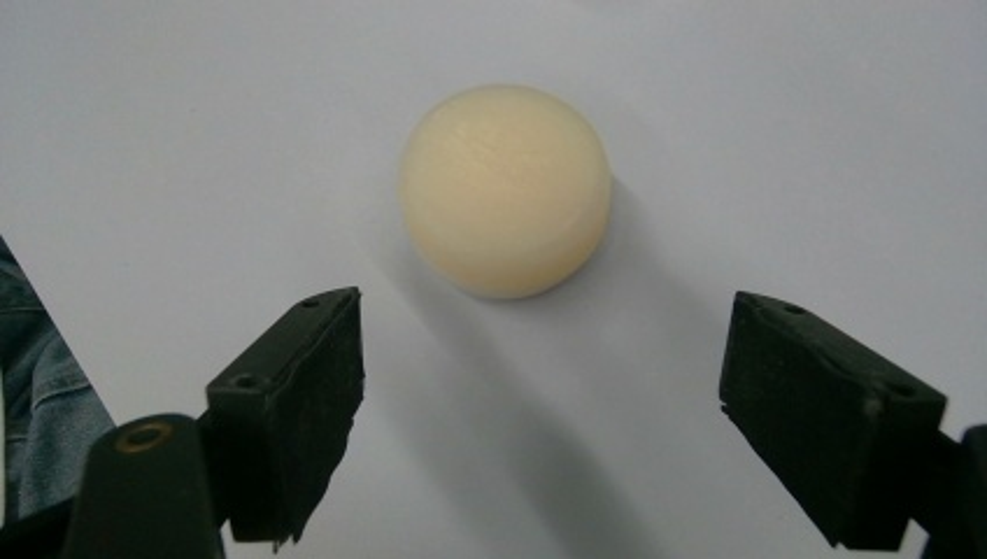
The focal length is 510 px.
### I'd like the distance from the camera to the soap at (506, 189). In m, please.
Looks like 0.149 metres.

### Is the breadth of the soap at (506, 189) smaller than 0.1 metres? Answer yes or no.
Yes.

